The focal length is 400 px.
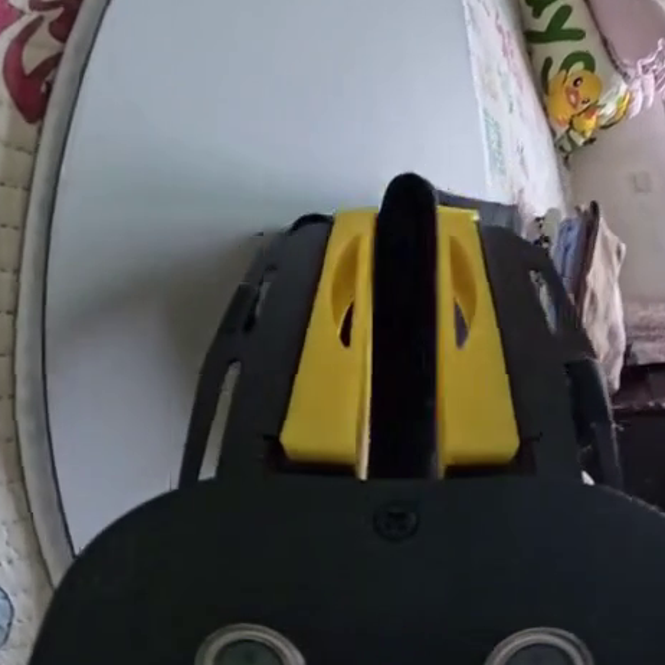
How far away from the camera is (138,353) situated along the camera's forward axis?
0.474ft

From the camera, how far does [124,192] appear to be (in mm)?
135

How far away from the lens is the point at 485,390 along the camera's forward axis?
0.242 feet

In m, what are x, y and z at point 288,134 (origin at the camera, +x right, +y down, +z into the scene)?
(-0.027, -0.105, 0.202)

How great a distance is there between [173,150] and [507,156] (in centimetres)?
62.8

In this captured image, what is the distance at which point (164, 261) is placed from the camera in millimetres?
152

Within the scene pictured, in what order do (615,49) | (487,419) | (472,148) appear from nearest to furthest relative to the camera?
(487,419) → (472,148) → (615,49)

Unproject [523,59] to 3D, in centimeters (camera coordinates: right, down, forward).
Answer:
(56.8, -79.7, 92.3)

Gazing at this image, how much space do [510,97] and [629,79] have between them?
738 mm

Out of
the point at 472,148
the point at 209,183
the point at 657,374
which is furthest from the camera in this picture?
the point at 657,374

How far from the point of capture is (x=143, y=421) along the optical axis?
0.14m

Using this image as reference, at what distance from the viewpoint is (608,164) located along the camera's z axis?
1.42m

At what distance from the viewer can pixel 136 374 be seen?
0.14 metres

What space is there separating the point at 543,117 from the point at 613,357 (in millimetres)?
829

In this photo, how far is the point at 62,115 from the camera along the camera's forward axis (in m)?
0.11

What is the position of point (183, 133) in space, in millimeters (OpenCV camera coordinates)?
(-66, -79, 152)

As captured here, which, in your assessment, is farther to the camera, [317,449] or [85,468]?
[85,468]

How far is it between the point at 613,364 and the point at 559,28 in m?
1.13

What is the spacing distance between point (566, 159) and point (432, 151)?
5.211 feet

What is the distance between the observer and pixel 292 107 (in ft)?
0.66

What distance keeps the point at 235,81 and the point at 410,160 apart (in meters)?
0.19

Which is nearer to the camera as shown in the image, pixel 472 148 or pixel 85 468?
pixel 85 468

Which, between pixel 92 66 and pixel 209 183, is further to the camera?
pixel 209 183
